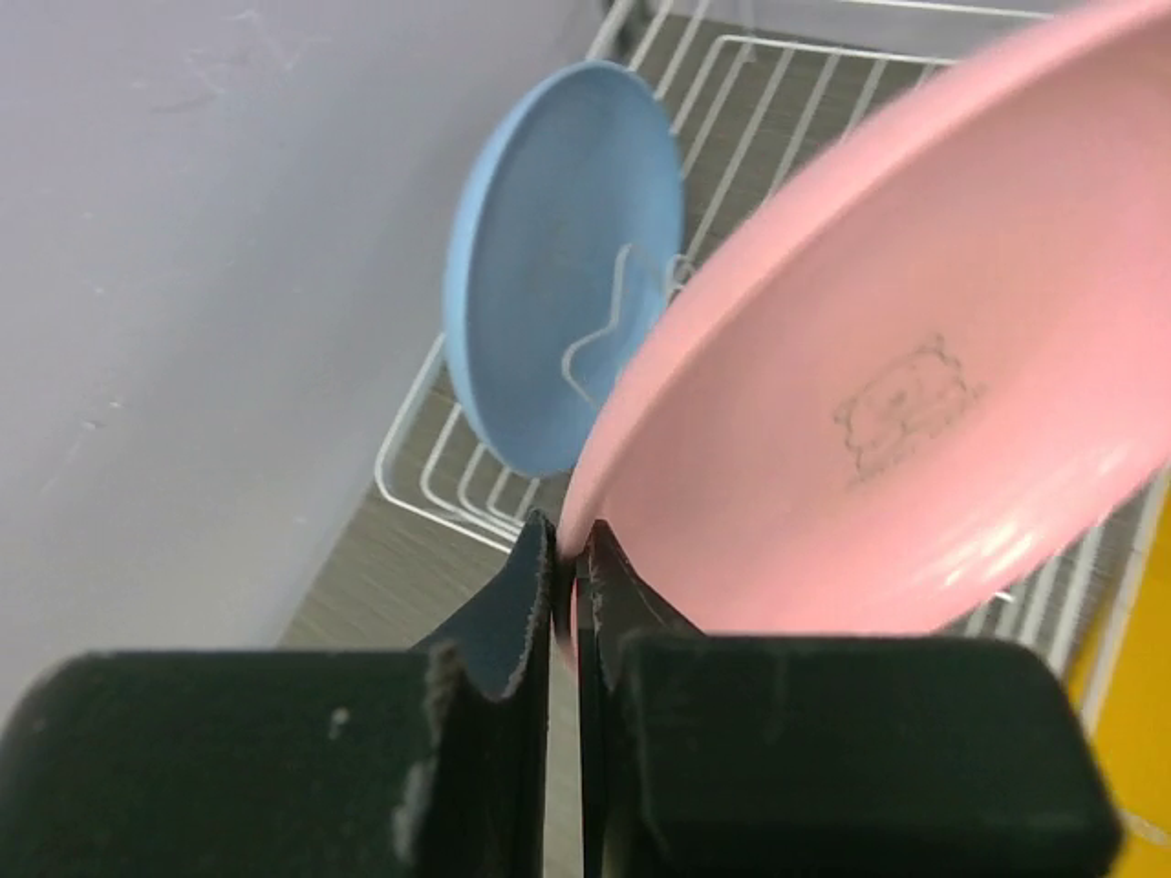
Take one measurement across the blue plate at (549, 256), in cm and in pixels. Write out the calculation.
Actual size ≈ 18.5 cm
Edge pixels: (505, 463), (613, 64)
Size in the image = √((613 - 505)² + (463 - 64)²) = 413 px
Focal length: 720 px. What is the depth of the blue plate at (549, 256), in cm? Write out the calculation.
Depth = focal length × actual size / size in the image = 720 × 18.5 / 413 = 32.3 cm
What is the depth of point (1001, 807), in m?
0.030
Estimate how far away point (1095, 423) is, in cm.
20.3
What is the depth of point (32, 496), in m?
0.327
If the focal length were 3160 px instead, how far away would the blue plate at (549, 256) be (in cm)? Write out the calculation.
Depth = focal length × actual size / size in the image = 3160 × 18.5 / 413 = 141.5 cm
